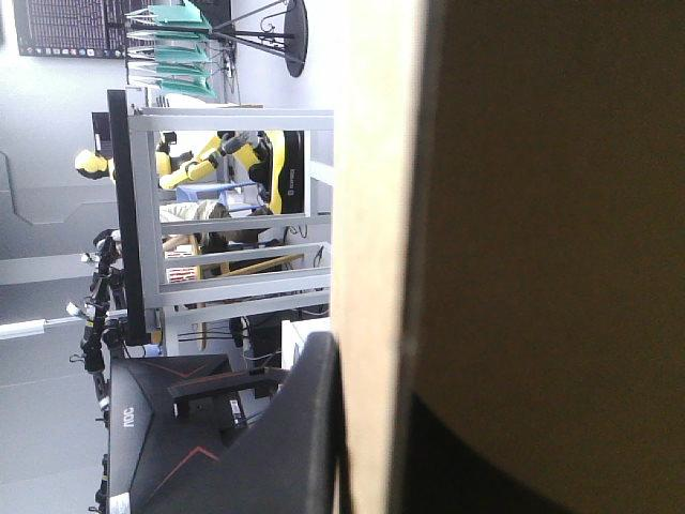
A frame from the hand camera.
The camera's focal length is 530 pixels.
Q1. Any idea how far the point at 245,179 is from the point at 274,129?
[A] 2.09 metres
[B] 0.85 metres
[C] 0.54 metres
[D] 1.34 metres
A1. A

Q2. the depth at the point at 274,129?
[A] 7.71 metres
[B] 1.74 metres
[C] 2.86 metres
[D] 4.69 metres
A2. B

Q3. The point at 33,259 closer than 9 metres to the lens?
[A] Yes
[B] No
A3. A

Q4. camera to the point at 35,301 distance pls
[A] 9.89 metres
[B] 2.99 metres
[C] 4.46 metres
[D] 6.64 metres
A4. C

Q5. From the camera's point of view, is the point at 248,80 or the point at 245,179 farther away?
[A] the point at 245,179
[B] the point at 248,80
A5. B

